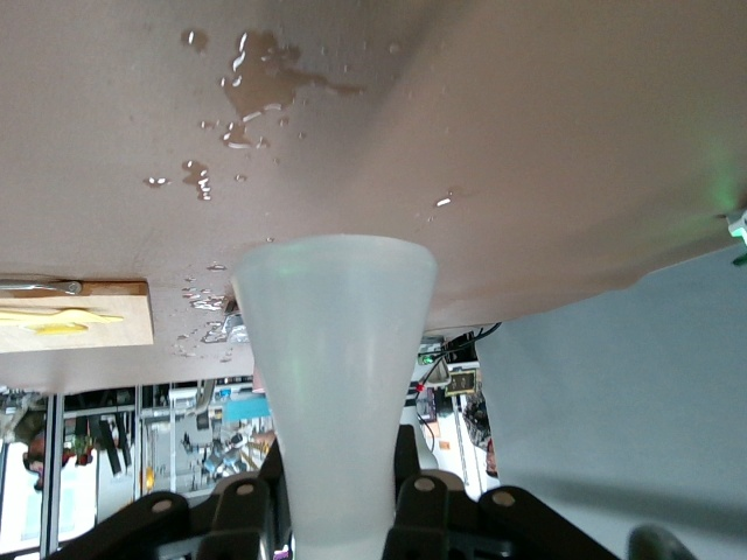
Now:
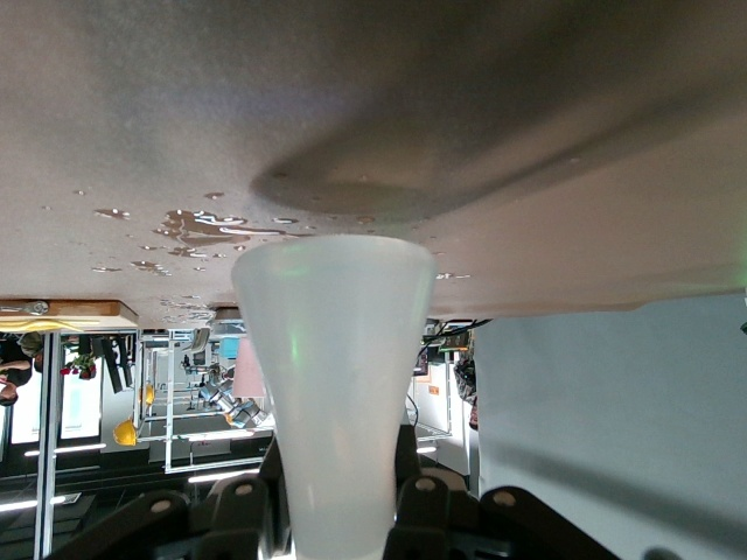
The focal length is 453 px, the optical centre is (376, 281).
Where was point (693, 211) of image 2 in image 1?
[652, 18]
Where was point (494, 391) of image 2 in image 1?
[508, 419]
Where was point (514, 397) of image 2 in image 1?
[528, 422]
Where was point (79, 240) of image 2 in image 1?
[153, 108]
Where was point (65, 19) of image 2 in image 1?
out of view
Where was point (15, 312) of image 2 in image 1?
[51, 290]
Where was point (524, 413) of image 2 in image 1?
[541, 437]
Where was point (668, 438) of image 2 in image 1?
[689, 435]
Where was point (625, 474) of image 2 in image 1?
[653, 482]
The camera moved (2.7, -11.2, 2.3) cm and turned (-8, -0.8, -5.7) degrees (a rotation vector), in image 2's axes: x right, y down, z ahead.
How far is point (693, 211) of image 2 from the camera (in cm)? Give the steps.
In image 1: (652, 18)
Lens distortion: small
Corrected for the turn = (652, 18) rotated by (8, 0.8, 5.7) degrees = (718, -44)
Shift in y = -44 - 211 = -255 px
Pixels from centre = -44 - 281 = -325 px
Depth = (focal length * move down - pixels from centre * move ahead) / shift = (453 * (-11.2) - (-325) * 2.3) / (-255) = (-5073.6 - (-747.5)) / (-255) = -4326.1 / (-255) = 17.0 cm
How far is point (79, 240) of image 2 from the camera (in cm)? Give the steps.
In image 1: (153, 108)
Lens distortion: small
Corrected for the turn = (153, 108) rotated by (8, 0.8, 5.7) degrees = (168, 9)
Shift in y = 9 - 240 = -231 px
Pixels from centre = 9 - 281 = -272 px
Depth = (focal length * move down - pixels from centre * move ahead) / shift = (453 * (-11.2) - (-272) * 2.3) / (-231) = (-5073.6 - (-625.6)) / (-231) = -4448 / (-231) = 19.3 cm
